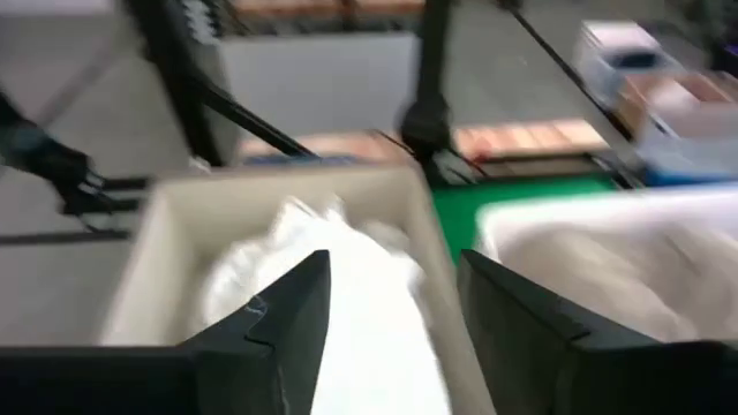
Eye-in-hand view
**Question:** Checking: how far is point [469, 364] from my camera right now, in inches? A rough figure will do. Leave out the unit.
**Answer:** 11

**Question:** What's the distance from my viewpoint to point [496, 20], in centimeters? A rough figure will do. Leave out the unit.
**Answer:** 350

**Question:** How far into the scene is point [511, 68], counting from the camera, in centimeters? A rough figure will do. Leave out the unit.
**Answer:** 279

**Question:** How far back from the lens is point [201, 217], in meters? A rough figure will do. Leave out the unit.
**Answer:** 0.43

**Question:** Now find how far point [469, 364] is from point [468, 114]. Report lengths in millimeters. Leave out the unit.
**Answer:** 2267

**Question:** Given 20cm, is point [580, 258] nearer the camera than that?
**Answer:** no

